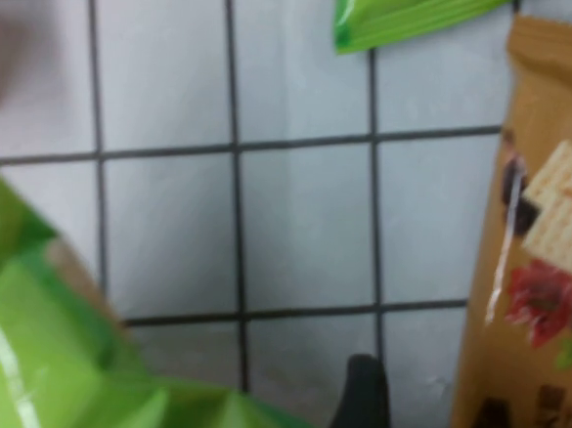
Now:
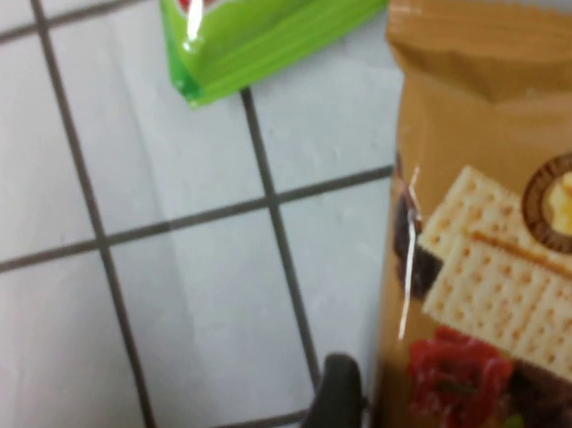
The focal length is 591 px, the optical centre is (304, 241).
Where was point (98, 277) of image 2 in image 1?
[225, 173]
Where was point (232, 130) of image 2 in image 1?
[354, 80]
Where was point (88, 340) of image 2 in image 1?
[206, 222]
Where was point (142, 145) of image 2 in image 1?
[282, 78]
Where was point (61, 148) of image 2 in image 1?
[218, 68]
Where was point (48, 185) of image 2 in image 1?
[201, 95]
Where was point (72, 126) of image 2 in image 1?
[231, 54]
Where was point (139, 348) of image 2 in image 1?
[246, 235]
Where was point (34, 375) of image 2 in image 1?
[156, 243]
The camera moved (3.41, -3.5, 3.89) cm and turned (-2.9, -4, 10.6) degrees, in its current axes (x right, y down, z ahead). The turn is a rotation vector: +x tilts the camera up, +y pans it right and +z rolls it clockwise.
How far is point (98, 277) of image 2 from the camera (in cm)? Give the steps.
Same point in image 1: (225, 173)
Lens distortion: small
With the camera's turn undone = (225, 173) rotated by (2.9, 4, -10.6) degrees = (252, 155)
Shift in x = 252 - 98 = 154 px
Pixels from centre = 252 - 304 = -52 px
Depth = (focal length * move right - pixels from centre * move ahead) / shift = (591 * 3.41 - (-52) * 3.89) / 154 = (2015.31 - (-202.28)) / 154 = 2217.59 / 154 = 14.4 cm
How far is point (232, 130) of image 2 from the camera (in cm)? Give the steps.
Same point in image 1: (354, 80)
Lens distortion: small
With the camera's turn undone = (354, 80) rotated by (2.9, 4, -10.6) degrees = (363, 36)
Shift in x = 363 - 232 = 131 px
Pixels from centre = 363 - 304 = 59 px
Depth = (focal length * move right - pixels from centre * move ahead) / shift = (591 * 3.41 - 59 * 3.89) / 131 = (2015.31 - 229.51) / 131 = 1785.8 / 131 = 13.6 cm
